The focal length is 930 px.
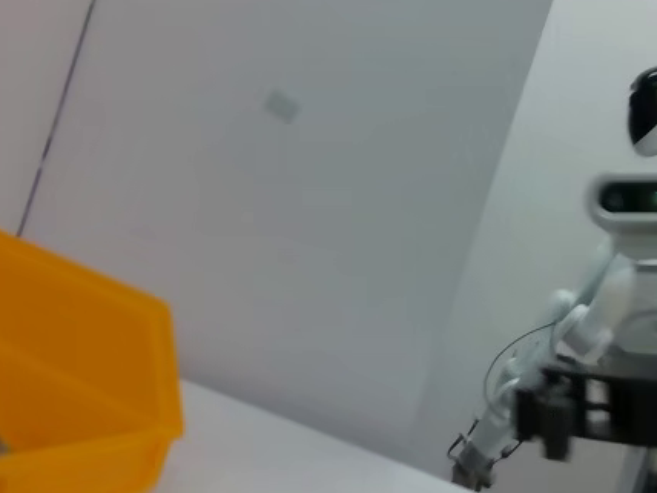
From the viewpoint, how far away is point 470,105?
827 millimetres

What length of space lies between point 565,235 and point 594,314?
22.13 inches

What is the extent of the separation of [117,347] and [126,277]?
360mm

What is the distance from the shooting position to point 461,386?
2.459 meters

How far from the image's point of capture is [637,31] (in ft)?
7.761

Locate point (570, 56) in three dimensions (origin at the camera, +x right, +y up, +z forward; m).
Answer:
(0.625, 0.493, 2.400)

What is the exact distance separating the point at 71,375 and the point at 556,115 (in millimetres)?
2048

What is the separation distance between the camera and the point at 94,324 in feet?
1.738

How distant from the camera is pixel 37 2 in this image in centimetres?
79.1

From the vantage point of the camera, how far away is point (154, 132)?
2.836 ft

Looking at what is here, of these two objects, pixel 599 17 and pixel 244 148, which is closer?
pixel 244 148

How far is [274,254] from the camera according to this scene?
857 mm

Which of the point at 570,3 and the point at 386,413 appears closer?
the point at 386,413

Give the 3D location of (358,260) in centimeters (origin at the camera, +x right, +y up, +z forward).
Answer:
(2.7, -1.3, 84.8)

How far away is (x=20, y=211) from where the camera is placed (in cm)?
87.6

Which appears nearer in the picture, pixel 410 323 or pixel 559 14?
pixel 410 323

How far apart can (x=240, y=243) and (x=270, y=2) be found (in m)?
0.222

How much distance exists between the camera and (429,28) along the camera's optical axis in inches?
32.58

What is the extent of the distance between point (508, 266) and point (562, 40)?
1.978 feet

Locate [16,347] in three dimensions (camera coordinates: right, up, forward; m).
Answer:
(-0.181, -0.058, 0.551)

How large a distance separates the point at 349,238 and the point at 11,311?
35.9 centimetres
